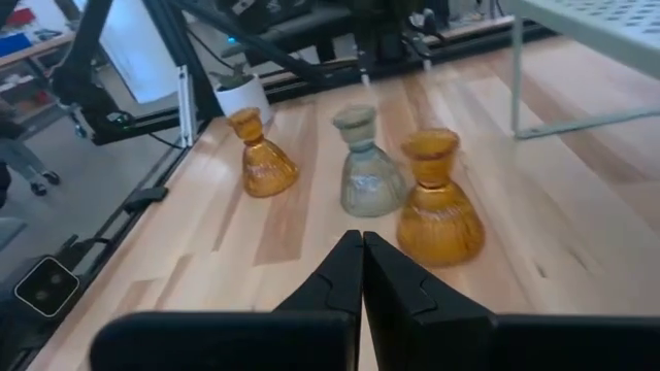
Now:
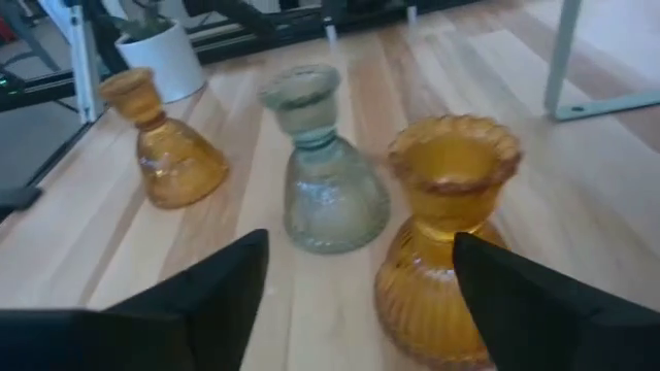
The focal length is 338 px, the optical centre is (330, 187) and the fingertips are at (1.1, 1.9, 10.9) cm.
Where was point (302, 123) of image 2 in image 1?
[355, 136]
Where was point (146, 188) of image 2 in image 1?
[244, 185]
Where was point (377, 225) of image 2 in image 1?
[400, 201]
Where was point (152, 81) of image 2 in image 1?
[259, 116]
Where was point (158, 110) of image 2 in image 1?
[259, 133]
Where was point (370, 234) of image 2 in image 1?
[395, 206]
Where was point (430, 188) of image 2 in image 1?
[420, 157]
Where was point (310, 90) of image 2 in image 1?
[361, 118]
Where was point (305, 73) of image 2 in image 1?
[357, 109]
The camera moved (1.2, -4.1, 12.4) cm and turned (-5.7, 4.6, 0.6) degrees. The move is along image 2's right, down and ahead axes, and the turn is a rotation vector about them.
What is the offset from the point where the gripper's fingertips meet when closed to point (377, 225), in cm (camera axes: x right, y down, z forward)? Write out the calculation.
In image 1: (400, 201)
Lens distortion: small
Corrected for the turn = (400, 201) rotated by (5.7, -4.6, -0.6) degrees = (372, 167)
Shift in y = 167 - 225 = -58 px
Pixels from centre = 167 - 187 = -20 px
Depth = (focal length * move down - pixels from centre * move ahead) / shift = (338 * (-4.1) - (-20) * 12.4) / (-58) = (-1385.8 - (-248)) / (-58) = -1137.8 / (-58) = 19.6 cm
Right of the camera = (x - centre x) * depth / focal length = (377 - 330) * 19.6 / 338 = 2.7 cm
Down from the camera = (y - centre y) * depth / focal length = (225 - 187) * 19.6 / 338 = 2.2 cm
Offset = (right, down, depth) - fingertips = (2.7, 2.2, 19.6) - (1.1, 1.9, 10.9) = (1.6, 0.3, 8.7) cm
Between the fingers? no
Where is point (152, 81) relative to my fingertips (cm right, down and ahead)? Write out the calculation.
In image 1: (259, 116)
Lens distortion: small
Corrected for the turn = (259, 116) rotated by (5.7, -4.6, -0.6) degrees = (227, 79)
Shift in x = 227 - 152 = 75 px
Pixels from centre = 227 - 330 = -103 px
Depth = (focal length * move right - pixels from centre * move ahead) / shift = (338 * 1.2 - (-103) * 12.4) / 75 = (405.6 - (-1277.2)) / 75 = 1682.8 / 75 = 22.4 cm
Right of the camera ~ -11.9 cm
Down from the camera ~ -7.1 cm
Offset = (right, down, depth) - fingertips = (-11.9, -7.1, 22.4) - (1.1, 1.9, 10.9) = (-13.0, -9.0, 11.5) cm
Between the fingers? no
